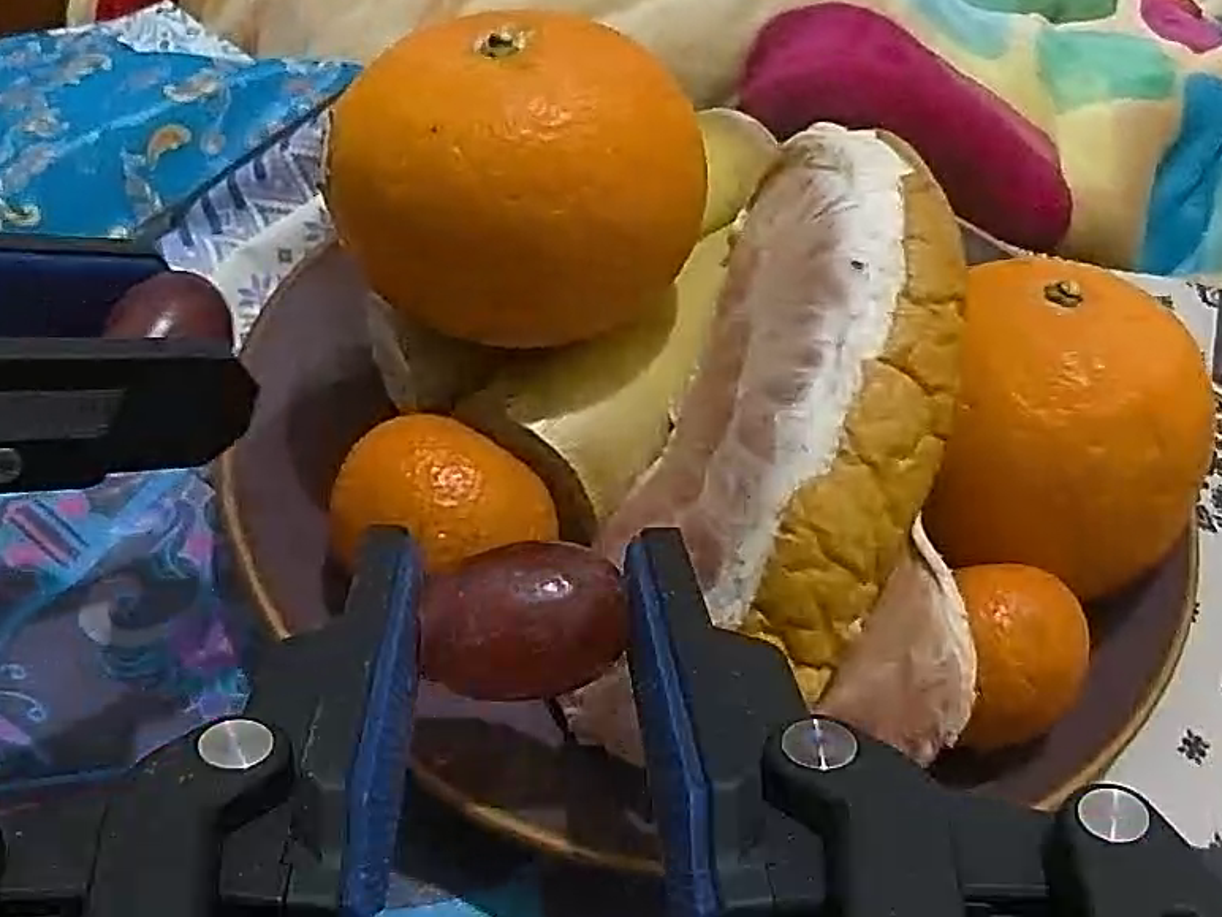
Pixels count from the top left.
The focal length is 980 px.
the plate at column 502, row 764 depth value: 0.130 meters.
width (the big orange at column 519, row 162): 0.060 meters.
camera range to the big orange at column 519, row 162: 0.138 meters.
